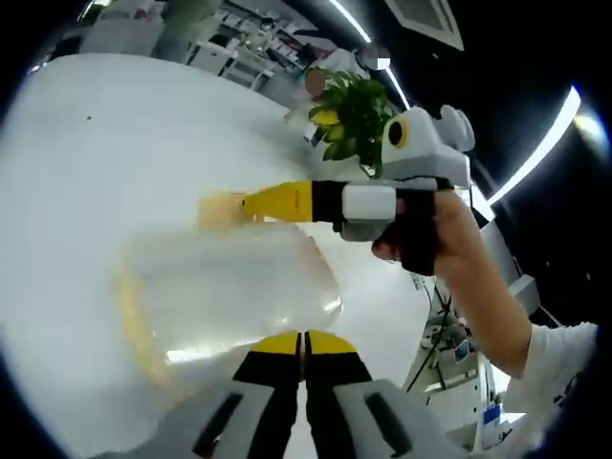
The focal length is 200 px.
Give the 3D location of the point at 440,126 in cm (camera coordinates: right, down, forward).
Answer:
(11.0, -8.8, 11.5)

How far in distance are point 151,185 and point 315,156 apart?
1.543 ft

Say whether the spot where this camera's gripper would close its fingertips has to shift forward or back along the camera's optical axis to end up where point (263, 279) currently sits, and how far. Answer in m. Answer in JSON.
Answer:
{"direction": "forward", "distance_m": 0.109}

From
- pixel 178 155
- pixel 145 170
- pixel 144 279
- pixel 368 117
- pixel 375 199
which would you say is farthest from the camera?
pixel 368 117

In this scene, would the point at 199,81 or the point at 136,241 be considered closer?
the point at 136,241

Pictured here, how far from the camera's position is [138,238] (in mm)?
149

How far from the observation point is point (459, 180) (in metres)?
0.116

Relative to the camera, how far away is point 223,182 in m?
0.280

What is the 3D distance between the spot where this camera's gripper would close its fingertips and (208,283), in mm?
108

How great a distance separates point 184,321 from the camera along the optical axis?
14.3 centimetres

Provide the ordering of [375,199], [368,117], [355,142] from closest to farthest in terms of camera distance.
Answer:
[375,199] < [368,117] < [355,142]

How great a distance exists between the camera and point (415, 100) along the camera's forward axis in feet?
12.637

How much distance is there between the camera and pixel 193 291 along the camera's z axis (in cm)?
16.6

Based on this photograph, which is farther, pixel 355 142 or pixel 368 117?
pixel 355 142

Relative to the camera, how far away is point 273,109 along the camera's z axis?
29.07 inches

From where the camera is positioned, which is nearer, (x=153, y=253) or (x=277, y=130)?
(x=153, y=253)

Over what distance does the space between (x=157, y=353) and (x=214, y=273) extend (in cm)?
10.4

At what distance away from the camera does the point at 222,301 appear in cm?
18.1

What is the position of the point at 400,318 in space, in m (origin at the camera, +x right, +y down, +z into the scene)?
(0.233, 0.195, 0.415)

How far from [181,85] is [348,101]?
1.513 feet

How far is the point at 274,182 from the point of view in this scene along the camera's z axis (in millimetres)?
382

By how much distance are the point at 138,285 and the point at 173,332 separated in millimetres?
51

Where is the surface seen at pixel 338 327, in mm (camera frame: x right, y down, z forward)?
(51, 130, 268)

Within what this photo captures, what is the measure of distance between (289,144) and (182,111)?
340 millimetres

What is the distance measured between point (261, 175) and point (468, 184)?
332 mm

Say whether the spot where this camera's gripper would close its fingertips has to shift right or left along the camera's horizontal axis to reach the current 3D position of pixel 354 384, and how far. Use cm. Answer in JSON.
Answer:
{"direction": "right", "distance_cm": 2.2}

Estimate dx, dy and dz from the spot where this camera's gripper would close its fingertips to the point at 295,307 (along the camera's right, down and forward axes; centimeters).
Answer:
(-0.7, 3.7, 11.6)
